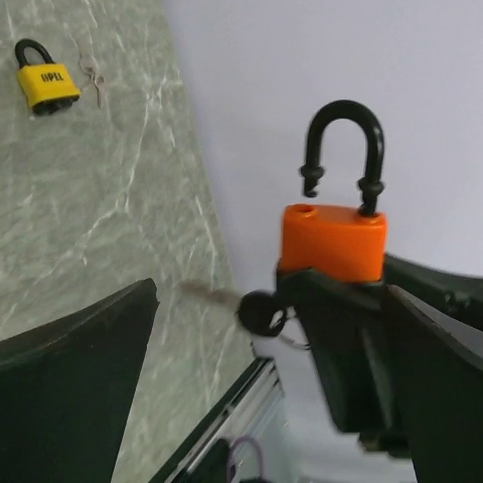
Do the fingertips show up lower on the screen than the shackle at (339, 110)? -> yes
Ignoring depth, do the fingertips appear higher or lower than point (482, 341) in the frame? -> higher
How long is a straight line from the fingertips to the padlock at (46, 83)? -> 14.5 inches
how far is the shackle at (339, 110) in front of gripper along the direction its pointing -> 1.8 inches
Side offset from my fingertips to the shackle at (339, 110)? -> 1.0 inches to the right
